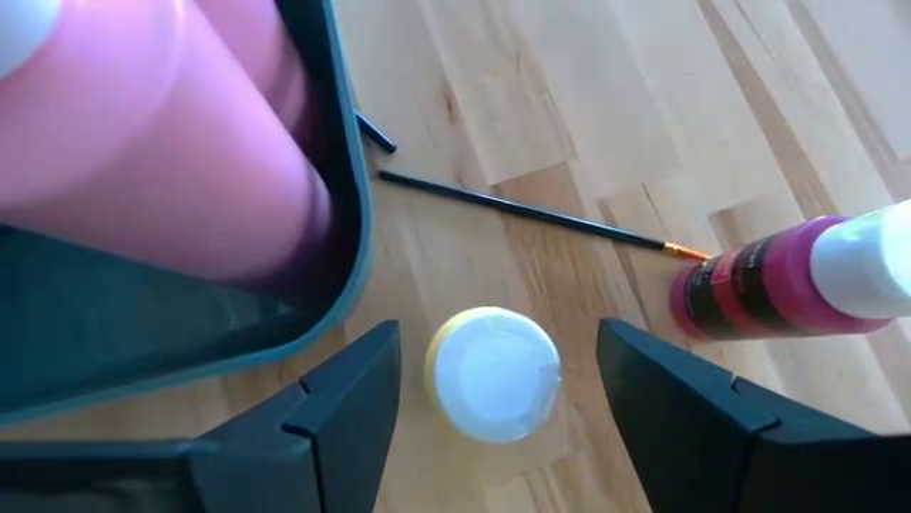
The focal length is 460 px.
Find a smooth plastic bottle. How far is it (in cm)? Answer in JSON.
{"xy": [817, 280], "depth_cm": 12.1}
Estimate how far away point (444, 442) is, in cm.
18.5
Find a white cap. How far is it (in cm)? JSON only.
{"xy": [861, 250], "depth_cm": 10.9}
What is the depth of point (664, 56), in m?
0.224
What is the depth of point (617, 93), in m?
0.219
